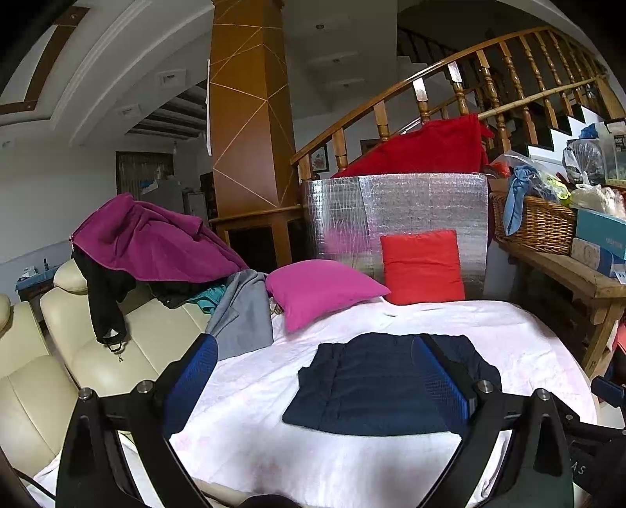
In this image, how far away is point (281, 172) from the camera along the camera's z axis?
112.9 cm

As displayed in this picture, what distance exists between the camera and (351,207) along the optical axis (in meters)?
1.197

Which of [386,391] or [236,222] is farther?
[236,222]

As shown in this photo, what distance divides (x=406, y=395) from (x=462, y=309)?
0.586 meters

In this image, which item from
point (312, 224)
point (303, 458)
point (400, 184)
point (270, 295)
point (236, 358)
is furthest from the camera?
point (312, 224)

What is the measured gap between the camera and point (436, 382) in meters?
0.080

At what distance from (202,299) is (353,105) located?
421.7 cm

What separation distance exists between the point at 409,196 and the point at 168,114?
373.1cm

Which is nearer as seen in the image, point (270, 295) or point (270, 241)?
point (270, 295)

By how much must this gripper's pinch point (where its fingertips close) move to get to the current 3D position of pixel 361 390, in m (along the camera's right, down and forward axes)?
(0.104, 0.225, 0.323)

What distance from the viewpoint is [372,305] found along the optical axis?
34.95 inches

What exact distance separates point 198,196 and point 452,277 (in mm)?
4818

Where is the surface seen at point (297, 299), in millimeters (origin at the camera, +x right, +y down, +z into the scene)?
(-48, 106, 787)

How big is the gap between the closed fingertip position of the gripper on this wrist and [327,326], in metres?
0.728

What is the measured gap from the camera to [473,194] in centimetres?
94.0

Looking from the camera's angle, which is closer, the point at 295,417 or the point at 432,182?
the point at 295,417

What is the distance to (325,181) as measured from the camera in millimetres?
1179

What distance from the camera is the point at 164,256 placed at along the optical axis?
662 mm

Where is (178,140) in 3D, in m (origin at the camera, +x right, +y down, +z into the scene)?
(-2.642, -2.503, 3.721)

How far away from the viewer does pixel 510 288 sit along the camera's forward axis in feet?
3.315

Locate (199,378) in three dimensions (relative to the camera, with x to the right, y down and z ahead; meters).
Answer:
(-0.050, 0.049, 0.090)

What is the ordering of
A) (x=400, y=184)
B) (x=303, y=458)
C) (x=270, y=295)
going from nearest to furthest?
1. (x=303, y=458)
2. (x=270, y=295)
3. (x=400, y=184)

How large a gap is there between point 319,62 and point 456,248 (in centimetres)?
307.0

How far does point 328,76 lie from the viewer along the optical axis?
2792 mm

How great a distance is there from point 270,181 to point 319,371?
0.866 meters

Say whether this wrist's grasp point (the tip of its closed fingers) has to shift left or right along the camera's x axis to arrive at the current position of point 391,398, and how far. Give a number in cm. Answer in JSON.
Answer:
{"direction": "right", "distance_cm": 16.1}

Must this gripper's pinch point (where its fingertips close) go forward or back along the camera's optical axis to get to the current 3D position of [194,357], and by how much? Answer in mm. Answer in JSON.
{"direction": "back", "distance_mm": 42}
